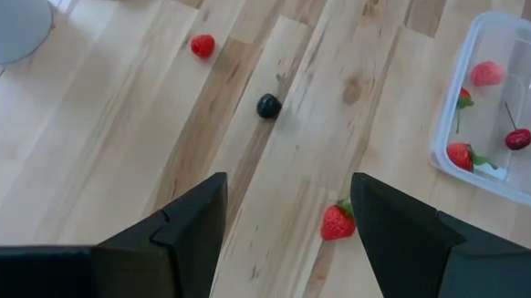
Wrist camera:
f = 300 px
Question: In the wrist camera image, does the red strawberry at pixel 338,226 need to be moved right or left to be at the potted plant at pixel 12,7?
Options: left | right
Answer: left

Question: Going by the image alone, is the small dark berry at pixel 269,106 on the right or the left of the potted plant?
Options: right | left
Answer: right

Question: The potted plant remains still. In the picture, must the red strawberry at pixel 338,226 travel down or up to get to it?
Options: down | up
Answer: up

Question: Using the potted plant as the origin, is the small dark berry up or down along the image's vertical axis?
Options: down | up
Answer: down

